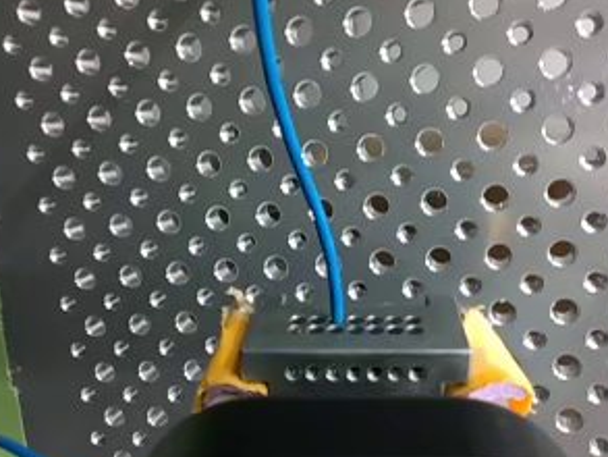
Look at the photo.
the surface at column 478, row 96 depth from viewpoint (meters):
0.200
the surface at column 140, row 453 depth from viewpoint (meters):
0.267
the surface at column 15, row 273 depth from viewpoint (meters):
0.264
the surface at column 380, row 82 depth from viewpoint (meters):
0.207
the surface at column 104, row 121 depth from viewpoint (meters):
0.238
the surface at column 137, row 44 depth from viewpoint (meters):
0.229
